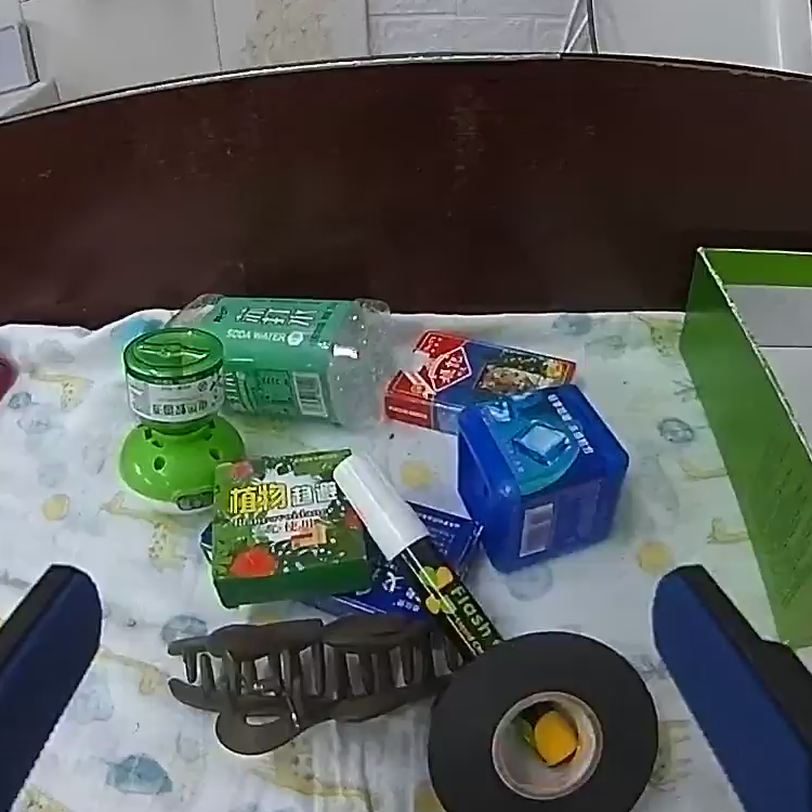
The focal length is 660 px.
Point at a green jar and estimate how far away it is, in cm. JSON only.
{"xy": [174, 370], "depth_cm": 26.9}
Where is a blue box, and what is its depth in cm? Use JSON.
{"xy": [541, 462], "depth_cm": 24.7}
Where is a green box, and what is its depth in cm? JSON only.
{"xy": [288, 536], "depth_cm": 25.1}
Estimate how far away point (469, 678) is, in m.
0.19
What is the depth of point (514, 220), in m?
0.35
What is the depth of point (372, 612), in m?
0.24
